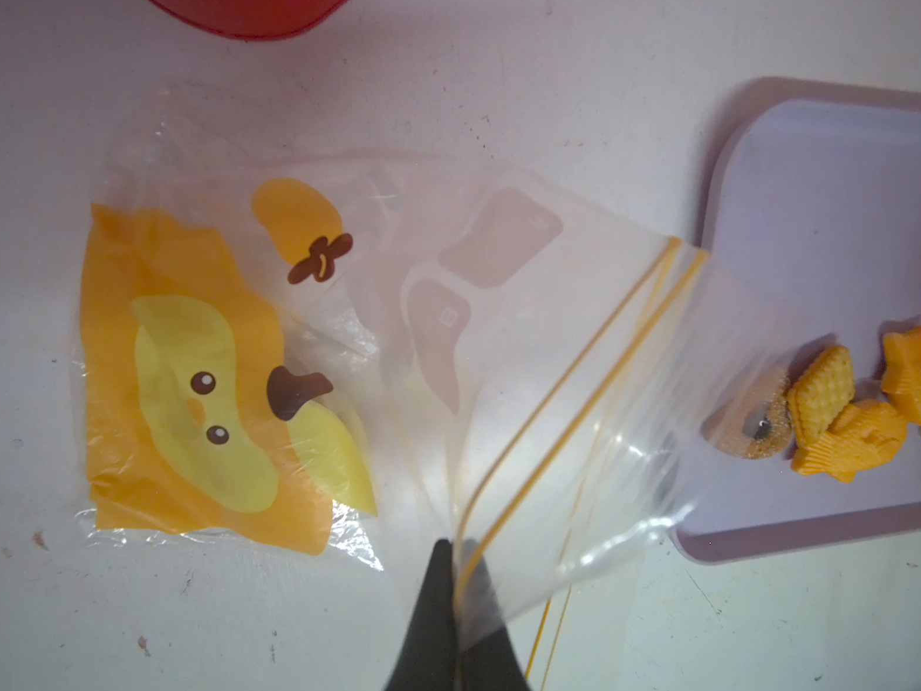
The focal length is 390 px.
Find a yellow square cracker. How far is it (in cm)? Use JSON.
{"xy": [822, 390], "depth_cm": 20.9}
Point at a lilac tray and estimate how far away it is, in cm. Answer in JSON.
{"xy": [862, 200], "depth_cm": 20.5}
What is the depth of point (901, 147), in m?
0.203
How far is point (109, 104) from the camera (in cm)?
13.5
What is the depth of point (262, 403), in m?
0.160
